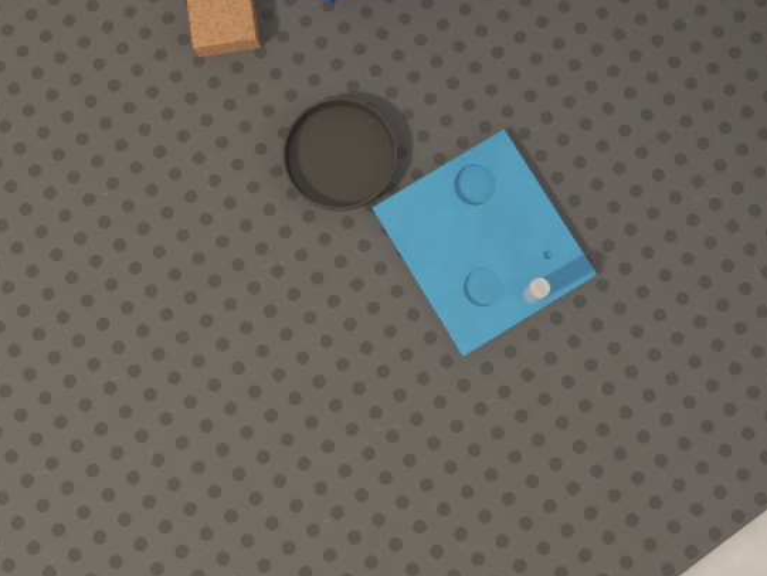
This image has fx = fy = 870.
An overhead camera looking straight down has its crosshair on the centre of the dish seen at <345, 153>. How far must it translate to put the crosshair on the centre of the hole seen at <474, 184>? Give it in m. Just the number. 0.134
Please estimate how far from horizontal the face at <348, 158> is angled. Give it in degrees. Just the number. 0
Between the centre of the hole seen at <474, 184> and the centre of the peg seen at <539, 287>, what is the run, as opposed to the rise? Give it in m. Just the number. 0.120
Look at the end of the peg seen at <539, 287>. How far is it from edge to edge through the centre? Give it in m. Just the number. 0.018
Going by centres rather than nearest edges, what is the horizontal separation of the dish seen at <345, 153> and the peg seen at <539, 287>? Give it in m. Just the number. 0.231
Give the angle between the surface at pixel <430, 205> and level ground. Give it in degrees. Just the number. 0
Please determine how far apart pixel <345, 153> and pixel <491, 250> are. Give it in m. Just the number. 0.172
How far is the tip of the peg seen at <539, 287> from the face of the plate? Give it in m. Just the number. 0.051
